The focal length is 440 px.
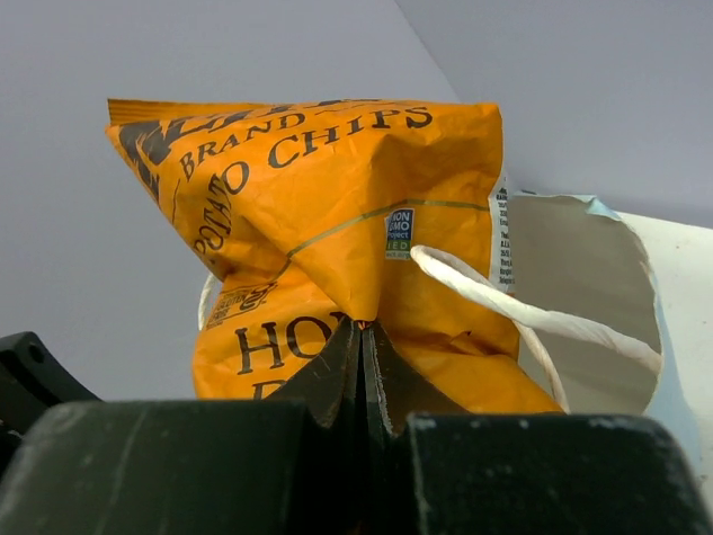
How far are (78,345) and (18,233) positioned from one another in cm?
11.8

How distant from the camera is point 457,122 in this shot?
0.457 ft

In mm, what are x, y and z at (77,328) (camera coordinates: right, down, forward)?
(-272, 59, 432)

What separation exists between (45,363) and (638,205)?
0.514m

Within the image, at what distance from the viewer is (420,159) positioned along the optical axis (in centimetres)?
13.9

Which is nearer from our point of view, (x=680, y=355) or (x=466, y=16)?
(x=680, y=355)

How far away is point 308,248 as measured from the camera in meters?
0.133

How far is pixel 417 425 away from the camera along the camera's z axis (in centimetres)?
3.3

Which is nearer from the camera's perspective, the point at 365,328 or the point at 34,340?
the point at 365,328

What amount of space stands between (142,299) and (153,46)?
0.236 m

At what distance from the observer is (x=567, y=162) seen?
489mm

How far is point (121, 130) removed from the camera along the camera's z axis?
155mm

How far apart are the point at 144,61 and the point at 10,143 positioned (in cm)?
12.9

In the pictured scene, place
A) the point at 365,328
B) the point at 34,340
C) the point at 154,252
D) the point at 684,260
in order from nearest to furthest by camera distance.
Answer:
1. the point at 365,328
2. the point at 34,340
3. the point at 684,260
4. the point at 154,252

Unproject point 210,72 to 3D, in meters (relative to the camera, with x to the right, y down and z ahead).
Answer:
(-0.137, -0.182, 0.416)

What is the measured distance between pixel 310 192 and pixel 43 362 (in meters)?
0.126

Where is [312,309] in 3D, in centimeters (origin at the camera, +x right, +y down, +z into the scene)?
(-1.4, 1.3, 14.1)

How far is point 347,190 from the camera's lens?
5.12 inches

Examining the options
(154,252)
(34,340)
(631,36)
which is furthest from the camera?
(154,252)

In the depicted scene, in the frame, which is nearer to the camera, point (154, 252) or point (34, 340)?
point (34, 340)

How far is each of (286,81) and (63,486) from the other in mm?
465

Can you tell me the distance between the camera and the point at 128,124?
0.156m

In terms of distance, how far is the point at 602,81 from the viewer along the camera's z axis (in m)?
0.365
